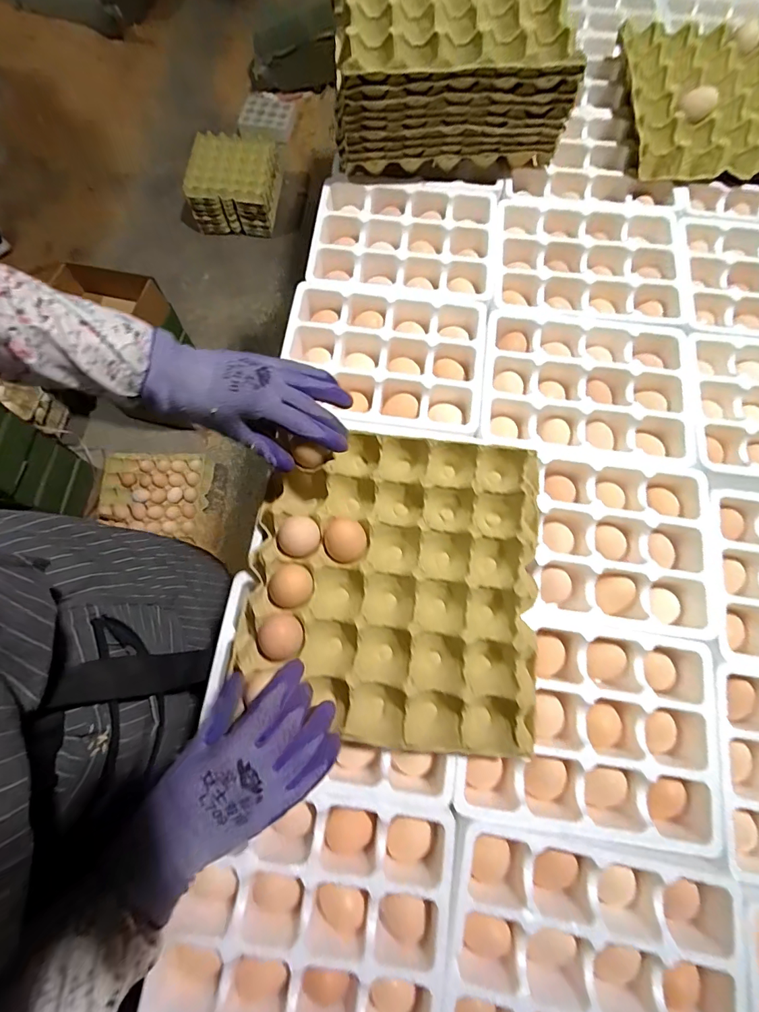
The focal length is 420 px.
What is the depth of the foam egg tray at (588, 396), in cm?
51.8
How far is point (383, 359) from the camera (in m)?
0.509
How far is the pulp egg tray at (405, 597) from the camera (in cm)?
41.5
